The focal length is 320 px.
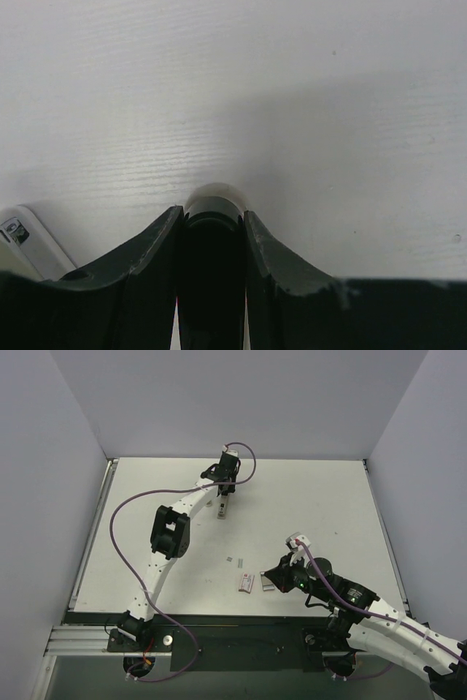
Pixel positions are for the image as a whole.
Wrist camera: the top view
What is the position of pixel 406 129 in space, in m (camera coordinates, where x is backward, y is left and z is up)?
(-0.163, -0.088, 0.023)

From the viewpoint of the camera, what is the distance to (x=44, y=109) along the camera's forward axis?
0.17 m

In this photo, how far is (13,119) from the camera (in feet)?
0.55

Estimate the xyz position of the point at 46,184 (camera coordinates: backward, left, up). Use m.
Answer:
(-0.169, 0.102, -0.006)

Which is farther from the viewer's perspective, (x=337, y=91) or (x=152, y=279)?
(x=337, y=91)

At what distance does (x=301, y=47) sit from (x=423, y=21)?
6.0cm

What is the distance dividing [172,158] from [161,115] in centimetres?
2.3

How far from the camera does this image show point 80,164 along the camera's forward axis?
0.17 m

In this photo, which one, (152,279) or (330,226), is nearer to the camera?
(152,279)

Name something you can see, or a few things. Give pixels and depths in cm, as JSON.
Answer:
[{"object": "stapler", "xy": [212, 290], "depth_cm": 12.0}, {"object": "small dark label", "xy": [15, 232], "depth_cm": 16.0}]

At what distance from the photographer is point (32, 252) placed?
0.16m

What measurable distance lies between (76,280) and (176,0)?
0.480 feet

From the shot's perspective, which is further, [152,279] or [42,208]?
[42,208]

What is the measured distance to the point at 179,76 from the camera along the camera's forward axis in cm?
16.4

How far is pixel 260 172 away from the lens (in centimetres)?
16.6

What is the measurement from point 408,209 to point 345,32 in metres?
0.10

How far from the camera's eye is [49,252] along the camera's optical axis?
166 millimetres

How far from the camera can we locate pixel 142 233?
108 millimetres
